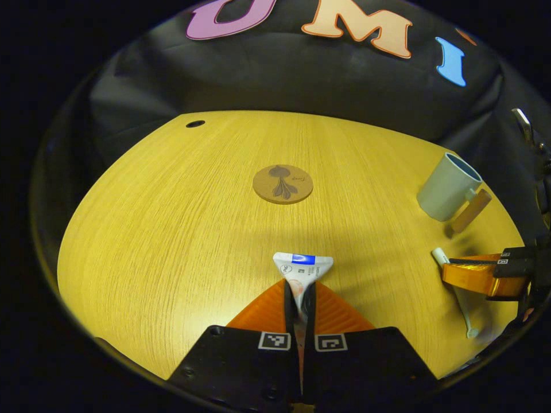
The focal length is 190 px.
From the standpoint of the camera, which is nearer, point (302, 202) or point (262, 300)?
point (262, 300)

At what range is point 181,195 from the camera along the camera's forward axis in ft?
0.738

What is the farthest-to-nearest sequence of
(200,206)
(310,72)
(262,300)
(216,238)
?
1. (310,72)
2. (200,206)
3. (216,238)
4. (262,300)

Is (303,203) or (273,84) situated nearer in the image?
(303,203)

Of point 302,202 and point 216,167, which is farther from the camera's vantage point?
point 216,167

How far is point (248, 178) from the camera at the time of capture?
0.824ft

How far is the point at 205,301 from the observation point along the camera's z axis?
0.131 metres

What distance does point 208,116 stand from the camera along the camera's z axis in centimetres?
48.6

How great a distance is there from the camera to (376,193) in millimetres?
233

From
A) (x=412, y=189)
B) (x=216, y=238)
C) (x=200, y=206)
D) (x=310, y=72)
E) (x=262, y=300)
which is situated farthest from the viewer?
(x=310, y=72)

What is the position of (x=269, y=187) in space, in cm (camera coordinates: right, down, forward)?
(-0.8, -2.8, 23.2)

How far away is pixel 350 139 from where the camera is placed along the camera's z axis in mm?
371

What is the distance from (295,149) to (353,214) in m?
0.178

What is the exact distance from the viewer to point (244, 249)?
170 mm

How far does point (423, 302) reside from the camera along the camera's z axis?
0.375ft

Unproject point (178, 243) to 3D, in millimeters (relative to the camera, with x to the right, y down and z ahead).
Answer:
(-105, 43, 173)

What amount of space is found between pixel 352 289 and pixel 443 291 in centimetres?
11.9

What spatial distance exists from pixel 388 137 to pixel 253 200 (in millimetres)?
453

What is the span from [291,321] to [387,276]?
0.116 metres

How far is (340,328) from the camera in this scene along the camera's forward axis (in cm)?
7.3

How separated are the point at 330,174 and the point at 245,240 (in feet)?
0.544

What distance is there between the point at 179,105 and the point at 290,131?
0.439m

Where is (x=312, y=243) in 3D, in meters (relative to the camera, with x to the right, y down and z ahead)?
(0.036, 0.042, 0.175)
